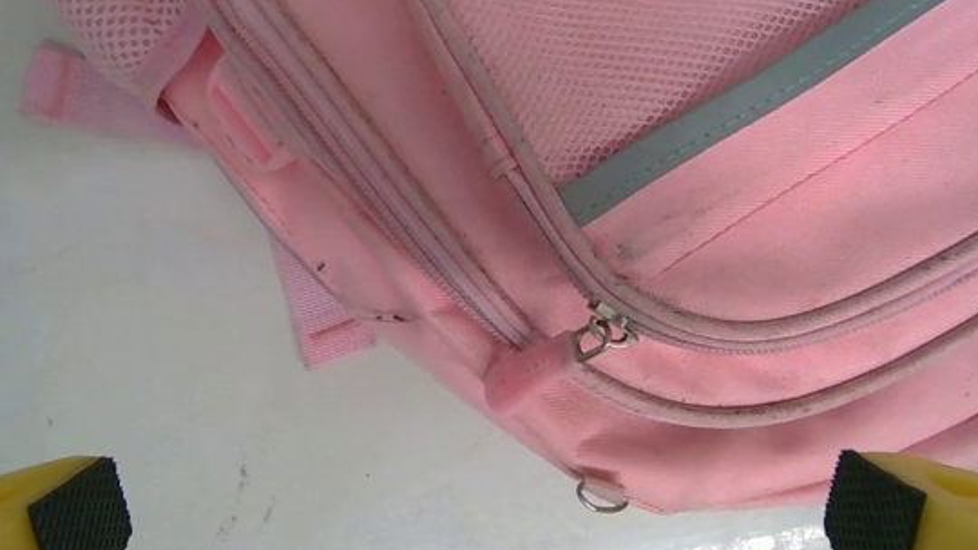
Measure how far the bag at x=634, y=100 sits above or below the gripper's centerline in the wrist view.
(1) 1.2 inches up
(2) 1.2 inches down
(1)
L/R offset to the bag from the tips?
(1) 1.3 inches to the right
(2) 1.3 inches to the left
(1)
Looking down the gripper's axis, how far ahead of the tips is the bag?
(1) 3.0 inches
(2) 1.4 inches
(1)
